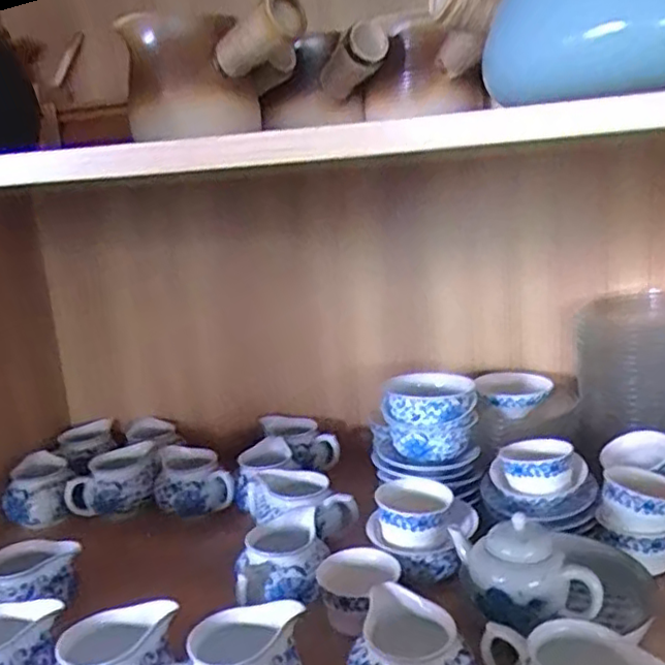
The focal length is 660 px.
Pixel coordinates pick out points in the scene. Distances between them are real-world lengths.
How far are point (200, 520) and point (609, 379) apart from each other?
17.73 inches

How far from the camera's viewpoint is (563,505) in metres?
0.59

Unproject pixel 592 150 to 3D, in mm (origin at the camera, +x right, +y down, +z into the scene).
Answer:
(253, -178, 648)

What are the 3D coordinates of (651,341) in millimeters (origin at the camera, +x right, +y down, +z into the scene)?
(316, 9, 661)

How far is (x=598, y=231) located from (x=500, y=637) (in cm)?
46.2

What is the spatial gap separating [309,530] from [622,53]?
0.44 metres

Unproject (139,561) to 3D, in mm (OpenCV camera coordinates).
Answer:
(-202, 240, 697)

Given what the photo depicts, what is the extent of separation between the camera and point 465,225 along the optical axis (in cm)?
73.7

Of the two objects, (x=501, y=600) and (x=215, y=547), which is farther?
(x=215, y=547)

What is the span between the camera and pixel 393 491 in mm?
581

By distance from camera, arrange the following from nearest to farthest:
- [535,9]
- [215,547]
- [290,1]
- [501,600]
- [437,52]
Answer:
[535,9]
[501,600]
[290,1]
[437,52]
[215,547]

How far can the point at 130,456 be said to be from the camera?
77.1cm

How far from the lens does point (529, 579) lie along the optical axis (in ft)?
1.55

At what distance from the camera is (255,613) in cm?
46.3

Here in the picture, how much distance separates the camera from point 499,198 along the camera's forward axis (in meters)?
0.70

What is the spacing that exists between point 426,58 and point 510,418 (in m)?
0.37

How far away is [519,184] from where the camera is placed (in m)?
0.69

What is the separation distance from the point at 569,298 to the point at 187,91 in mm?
478

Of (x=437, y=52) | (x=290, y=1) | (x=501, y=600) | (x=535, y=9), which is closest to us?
(x=535, y=9)

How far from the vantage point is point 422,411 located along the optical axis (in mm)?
637

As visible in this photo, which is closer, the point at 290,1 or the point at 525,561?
the point at 525,561

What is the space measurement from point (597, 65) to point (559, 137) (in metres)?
0.09

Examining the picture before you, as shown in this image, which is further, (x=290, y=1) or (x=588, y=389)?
(x=588, y=389)
